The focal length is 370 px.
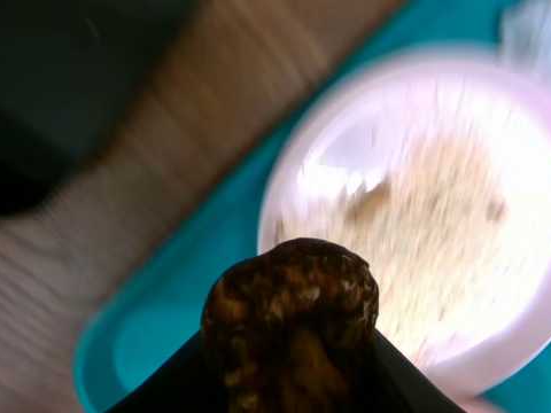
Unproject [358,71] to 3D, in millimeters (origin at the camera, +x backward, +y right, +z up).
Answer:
(-180, 41, 66)

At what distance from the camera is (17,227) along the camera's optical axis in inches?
7.30

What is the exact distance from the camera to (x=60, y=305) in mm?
196

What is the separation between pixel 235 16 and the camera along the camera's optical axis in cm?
17.4

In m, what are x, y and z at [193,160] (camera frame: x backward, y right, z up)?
(-0.186, -0.040, 0.023)

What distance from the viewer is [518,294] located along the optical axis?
20.8 centimetres

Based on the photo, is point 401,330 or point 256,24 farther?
point 401,330

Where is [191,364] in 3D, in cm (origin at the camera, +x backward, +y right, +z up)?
(-7.0, -1.6, -2.9)

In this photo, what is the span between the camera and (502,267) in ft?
0.672

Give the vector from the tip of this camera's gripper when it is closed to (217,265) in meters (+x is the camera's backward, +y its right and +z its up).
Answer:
(-0.101, -0.033, 0.003)

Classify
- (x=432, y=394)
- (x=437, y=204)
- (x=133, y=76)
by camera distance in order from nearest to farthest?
(x=432, y=394) < (x=133, y=76) < (x=437, y=204)

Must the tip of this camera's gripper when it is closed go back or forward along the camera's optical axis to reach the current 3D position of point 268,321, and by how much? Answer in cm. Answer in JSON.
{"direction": "back", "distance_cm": 2.4}

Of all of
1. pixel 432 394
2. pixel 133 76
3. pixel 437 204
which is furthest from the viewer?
pixel 437 204

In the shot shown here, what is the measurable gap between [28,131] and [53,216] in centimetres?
4.1

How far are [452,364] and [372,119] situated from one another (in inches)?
5.98

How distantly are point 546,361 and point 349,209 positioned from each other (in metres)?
0.175

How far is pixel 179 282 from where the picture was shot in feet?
0.642

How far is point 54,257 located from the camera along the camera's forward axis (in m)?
0.190

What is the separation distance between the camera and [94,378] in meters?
0.193

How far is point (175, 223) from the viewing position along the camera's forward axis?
0.629ft

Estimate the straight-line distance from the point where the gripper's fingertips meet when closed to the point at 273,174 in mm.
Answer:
98

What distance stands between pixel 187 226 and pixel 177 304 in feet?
0.146

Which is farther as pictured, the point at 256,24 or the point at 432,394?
the point at 256,24

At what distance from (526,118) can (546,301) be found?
10.6 cm

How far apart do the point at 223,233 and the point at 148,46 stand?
0.308 feet

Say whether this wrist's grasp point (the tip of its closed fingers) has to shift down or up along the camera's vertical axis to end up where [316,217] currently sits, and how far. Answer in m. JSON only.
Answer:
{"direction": "up", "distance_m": 0.028}
